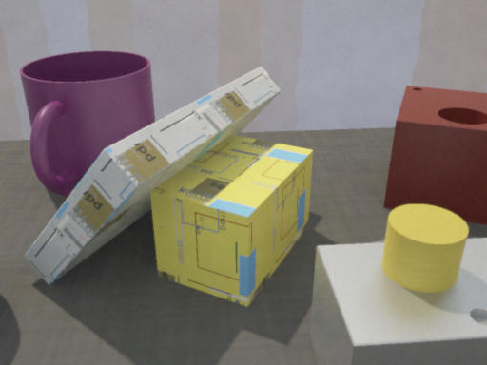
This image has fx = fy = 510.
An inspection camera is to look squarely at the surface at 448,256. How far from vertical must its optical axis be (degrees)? 90
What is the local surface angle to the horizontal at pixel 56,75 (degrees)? 90
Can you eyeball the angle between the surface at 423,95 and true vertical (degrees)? 88
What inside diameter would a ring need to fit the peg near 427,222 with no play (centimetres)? 3.1
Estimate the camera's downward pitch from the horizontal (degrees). 27
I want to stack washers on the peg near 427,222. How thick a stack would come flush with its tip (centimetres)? 2.3
